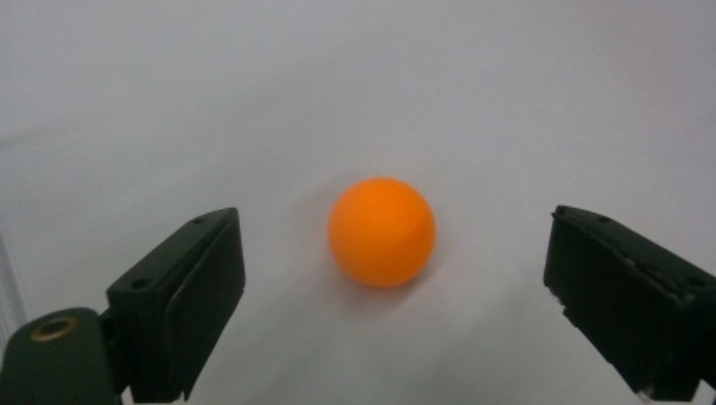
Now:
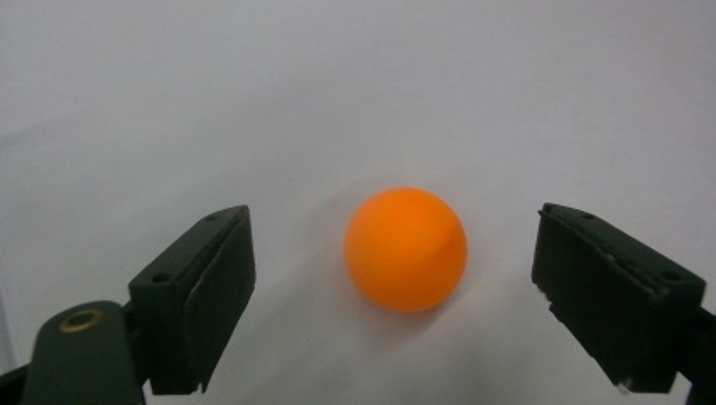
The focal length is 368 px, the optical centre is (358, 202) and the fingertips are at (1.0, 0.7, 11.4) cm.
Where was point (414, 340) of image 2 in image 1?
[392, 311]
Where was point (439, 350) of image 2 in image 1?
[415, 320]
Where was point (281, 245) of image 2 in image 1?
[269, 235]
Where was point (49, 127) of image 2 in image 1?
[50, 127]
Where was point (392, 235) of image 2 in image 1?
[369, 221]
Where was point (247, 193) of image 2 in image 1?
[237, 186]
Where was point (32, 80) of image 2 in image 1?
[32, 82]
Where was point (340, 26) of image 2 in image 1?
[327, 28]
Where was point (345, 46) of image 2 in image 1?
[331, 47]
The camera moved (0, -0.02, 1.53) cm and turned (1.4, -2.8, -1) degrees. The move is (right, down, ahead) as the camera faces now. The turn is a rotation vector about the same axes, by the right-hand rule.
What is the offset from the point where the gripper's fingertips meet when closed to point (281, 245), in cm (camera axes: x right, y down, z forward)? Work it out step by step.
Same point in image 1: (269, 235)
Lens distortion: small
With the camera's turn undone = (269, 235) rotated by (-1.4, 2.8, 1) degrees = (287, 242)
Parallax in x = 287 - 281 = 6 px, too small to triangulate
Depth ≈ 13.8 cm
Right of the camera = (x - centre x) × depth / focal length = (281 - 358) × 13.8 / 368 = -2.9 cm
Down from the camera = (y - centre y) × depth / focal length = (245 - 202) × 13.8 / 368 = 1.6 cm
From the fingertips = (right, down, depth) - fingertips = (-2.9, 1.6, 13.8) - (1.0, 0.7, 11.4) = (-3.9, 0.9, 2.4) cm
Between the fingers? no
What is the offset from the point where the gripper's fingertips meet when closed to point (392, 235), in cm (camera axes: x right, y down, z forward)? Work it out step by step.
Same point in image 1: (369, 221)
Lens distortion: small
With the camera's turn undone = (369, 221) rotated by (-1.4, 2.8, 1) degrees = (387, 230)
Parallax in x = 387 - 392 = -5 px, too small to triangulate
Depth ≈ 10.6 cm
Right of the camera = (x - centre x) × depth / focal length = (392 - 358) × 10.6 / 368 = 1.0 cm
Down from the camera = (y - centre y) × depth / focal length = (235 - 202) × 10.6 / 368 = 1.0 cm
From the fingertips = (right, down, depth) - fingertips = (1.0, 1.0, 10.6) - (1.0, 0.7, 11.4) = (0.0, 0.3, -0.8) cm
Between the fingers? yes
